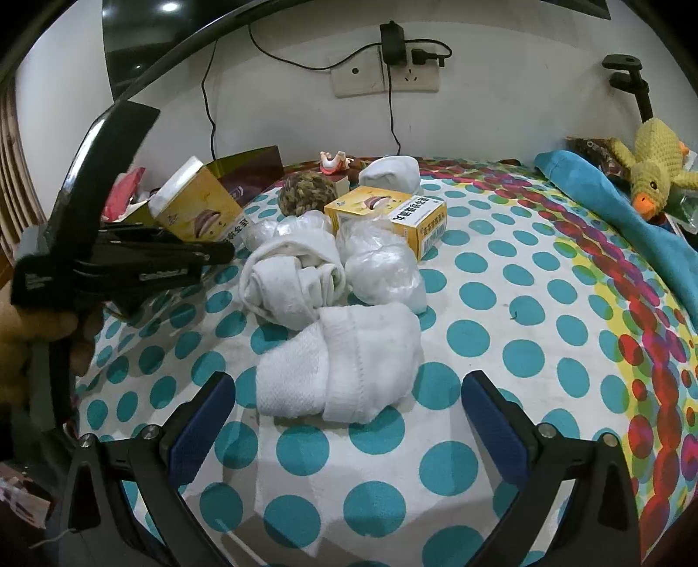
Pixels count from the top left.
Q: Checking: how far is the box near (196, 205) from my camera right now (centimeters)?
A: Its depth is about 15.7 cm.
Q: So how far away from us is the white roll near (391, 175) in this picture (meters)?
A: 0.241 m or so.
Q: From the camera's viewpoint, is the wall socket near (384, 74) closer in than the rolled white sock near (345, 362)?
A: No
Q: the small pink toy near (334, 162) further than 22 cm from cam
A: Yes
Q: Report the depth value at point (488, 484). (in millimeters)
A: Around 77 mm.
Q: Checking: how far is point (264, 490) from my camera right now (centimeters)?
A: It's roughly 8.9 cm from the lens.
